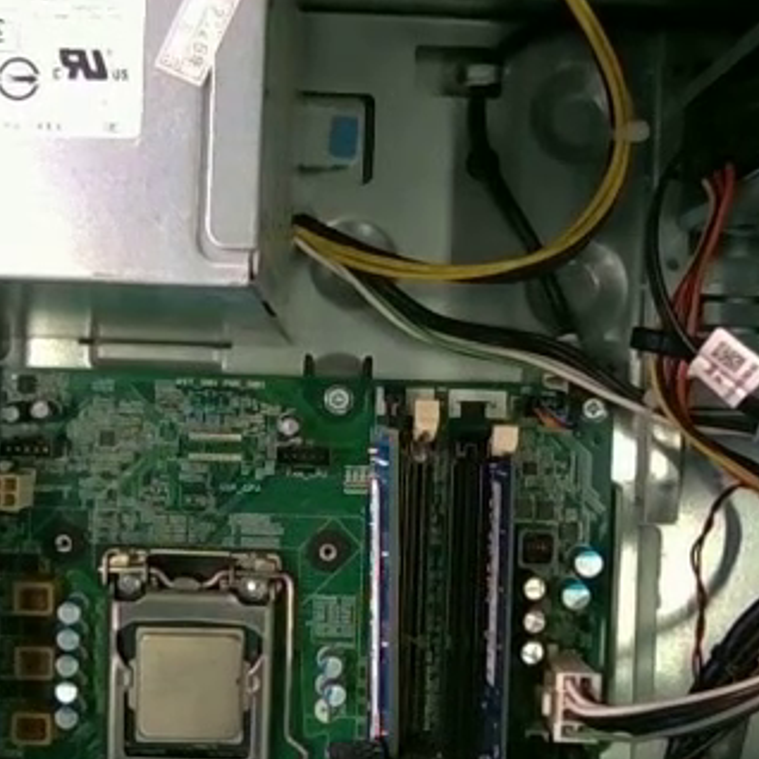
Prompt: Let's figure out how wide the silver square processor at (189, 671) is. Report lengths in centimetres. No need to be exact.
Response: Approximately 3 centimetres.

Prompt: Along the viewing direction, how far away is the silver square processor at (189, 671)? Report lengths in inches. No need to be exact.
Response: Approximately 10 inches.

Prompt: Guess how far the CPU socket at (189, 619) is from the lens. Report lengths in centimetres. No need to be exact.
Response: Approximately 26 centimetres.

